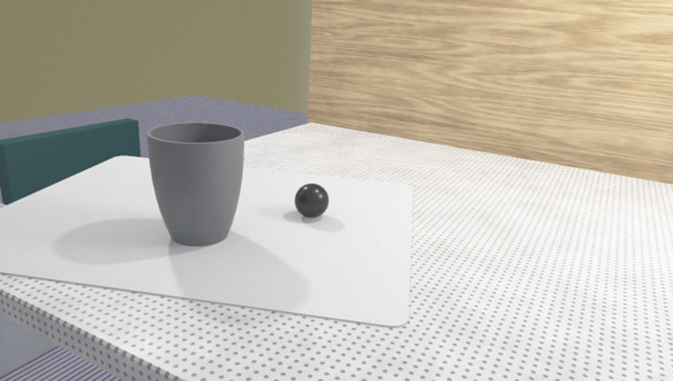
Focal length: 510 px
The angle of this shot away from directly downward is 71 degrees.
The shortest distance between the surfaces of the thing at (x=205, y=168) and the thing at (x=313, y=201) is 0.078 metres.
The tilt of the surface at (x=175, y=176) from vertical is 4 degrees.
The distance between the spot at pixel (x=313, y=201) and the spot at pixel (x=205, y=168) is 0.155 metres.
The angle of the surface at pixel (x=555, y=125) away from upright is 0 degrees.
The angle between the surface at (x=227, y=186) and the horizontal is 84 degrees.
